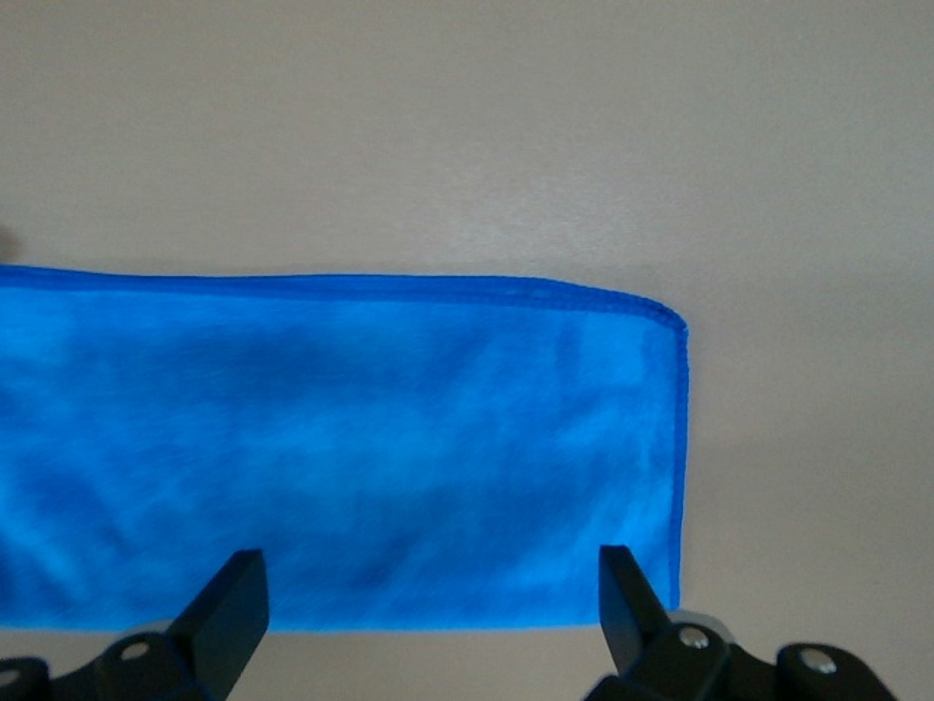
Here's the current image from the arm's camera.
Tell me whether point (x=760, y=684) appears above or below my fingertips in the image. below
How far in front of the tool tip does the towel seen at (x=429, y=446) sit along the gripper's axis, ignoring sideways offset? 7.4 cm
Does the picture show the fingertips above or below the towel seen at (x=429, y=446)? below
